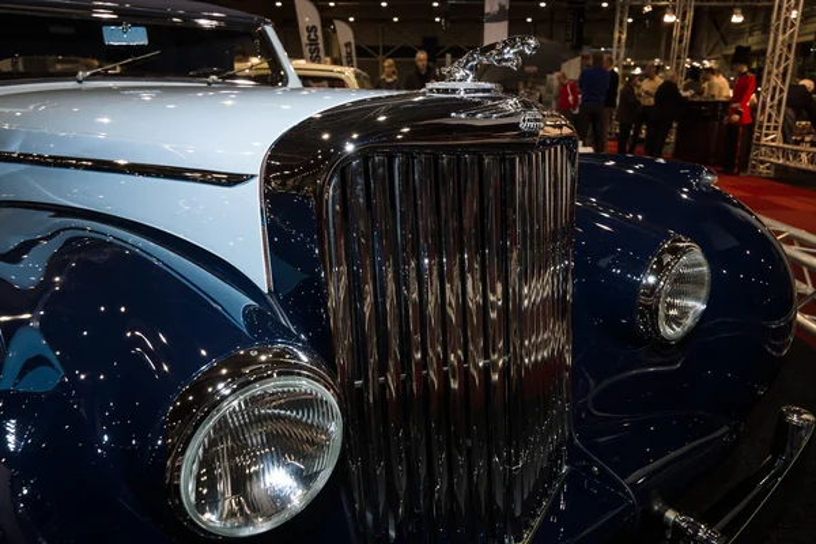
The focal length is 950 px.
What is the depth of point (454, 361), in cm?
130.6
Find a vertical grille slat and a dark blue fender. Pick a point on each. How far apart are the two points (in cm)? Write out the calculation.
Vertical grille slat: pixel (476, 337), depth ≈ 131.9 cm
Dark blue fender: pixel (692, 373), depth ≈ 162.4 cm
Difference in the image plane ≈ 39.9 cm
Depth difference = 162.4 - 131.9 = 30.5 cm
Total distance = sqrt(difference in the image plane^2 + depth difference^2) = sqrt(39.9^2 + 30.5^2) = 50.2 cm
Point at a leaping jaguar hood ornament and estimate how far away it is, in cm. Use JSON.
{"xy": [480, 57], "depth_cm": 152.1}
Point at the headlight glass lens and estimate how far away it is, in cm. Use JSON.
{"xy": [261, 456], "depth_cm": 109.2}
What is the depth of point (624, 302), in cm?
155.2
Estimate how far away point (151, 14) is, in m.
1.986
